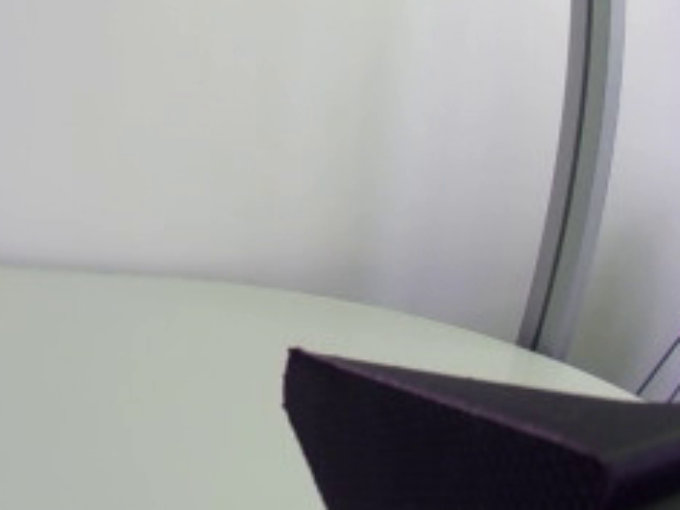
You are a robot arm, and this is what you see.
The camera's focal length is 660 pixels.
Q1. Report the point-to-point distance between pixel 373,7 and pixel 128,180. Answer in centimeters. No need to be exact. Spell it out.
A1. thirty-eight centimetres

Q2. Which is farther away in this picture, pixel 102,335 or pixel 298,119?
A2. pixel 298,119

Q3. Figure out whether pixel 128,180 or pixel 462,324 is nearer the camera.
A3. pixel 128,180

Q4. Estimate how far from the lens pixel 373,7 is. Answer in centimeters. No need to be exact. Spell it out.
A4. eighty centimetres

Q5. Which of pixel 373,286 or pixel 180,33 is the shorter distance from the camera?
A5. pixel 180,33

